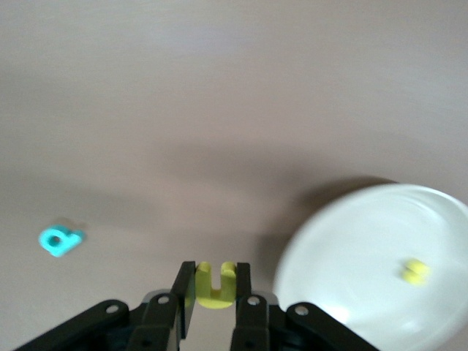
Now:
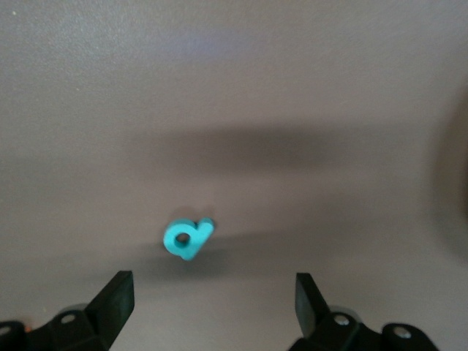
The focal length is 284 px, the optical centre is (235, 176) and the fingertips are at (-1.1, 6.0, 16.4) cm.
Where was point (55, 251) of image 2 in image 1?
out of view
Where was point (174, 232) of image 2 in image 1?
[49, 233]
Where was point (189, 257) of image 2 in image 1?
[56, 254]
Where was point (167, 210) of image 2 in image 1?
[52, 216]
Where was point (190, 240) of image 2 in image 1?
[61, 243]
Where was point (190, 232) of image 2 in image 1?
[62, 237]
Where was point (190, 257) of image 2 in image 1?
[57, 255]
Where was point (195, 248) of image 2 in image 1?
[62, 250]
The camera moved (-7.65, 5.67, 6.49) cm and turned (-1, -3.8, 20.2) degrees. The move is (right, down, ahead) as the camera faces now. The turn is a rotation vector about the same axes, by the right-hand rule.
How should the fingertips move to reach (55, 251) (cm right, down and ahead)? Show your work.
Same point in image 1: out of view, so can't triangulate
Estimated depth: about 18.7 cm
Right of the camera: about -12.0 cm
Down from the camera: about 5.0 cm
From the fingertips = (right, down, depth) - fingertips = (-12.0, 5.0, 18.7) - (-1.1, 6.0, 16.4) = (-10.9, -1.0, 2.3) cm
If I closed now, would that point be between the fingertips? no
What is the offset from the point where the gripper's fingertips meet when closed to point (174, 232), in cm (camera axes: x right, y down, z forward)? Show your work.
Same point in image 1: (49, 233)
Lens distortion: small
Corrected for the turn = (49, 233) rotated by (1, 3.8, -20.2) degrees = (104, 281)
Disparity in x = 104 - 174 = -70 px
Pixels from centre = 104 - 235 = -131 px
Depth = (focal length * move right - pixels from centre * move ahead) / disparity = (284 * (-7.65) - (-131) * 6.49) / (-70) = (-2172.6 - (-850.19)) / (-70) = -1322.41 / (-70) = 18.9 cm
Right of the camera = (x - centre x) * depth / focal length = (174 - 235) * 18.9 / 284 = -4.1 cm
Down from the camera = (y - centre y) * depth / focal length = (232 - 176) * 18.9 / 284 = 3.7 cm
From the fingertips = (right, down, depth) - fingertips = (-4.1, 3.7, 18.9) - (-1.1, 6.0, 16.4) = (-3.0, -2.3, 2.5) cm
If I closed now, would that point be between the fingertips? no
